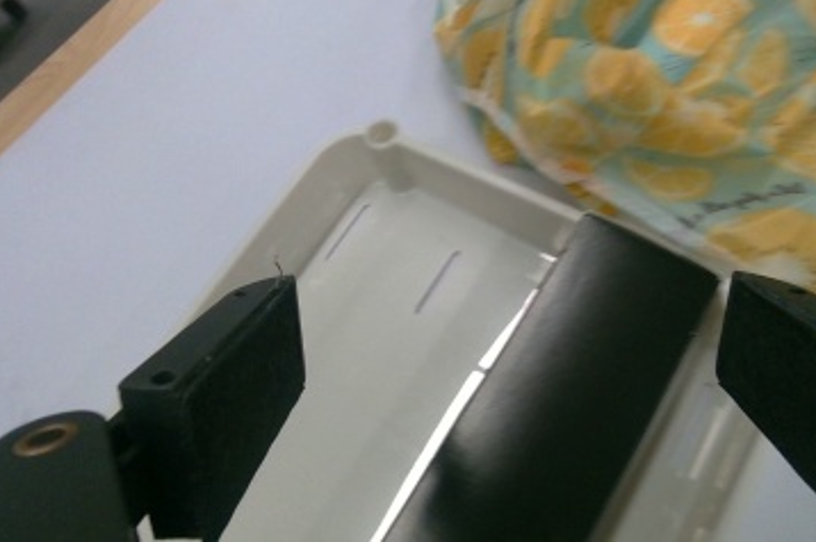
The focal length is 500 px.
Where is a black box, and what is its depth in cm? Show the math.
Location: (568, 381)
Opposite edges: (491, 370), (634, 449)
Size in pixels = √((634 − 491)² + (449 − 370)²) = 163 px
Real size ≈ 4.7 cm
Distance from the camera = focal length × real size / size in pixels = 500 × 4.7 / 163 = 14.4 cm
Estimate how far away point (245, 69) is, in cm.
30.6
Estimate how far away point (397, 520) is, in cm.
14.4
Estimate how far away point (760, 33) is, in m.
0.198
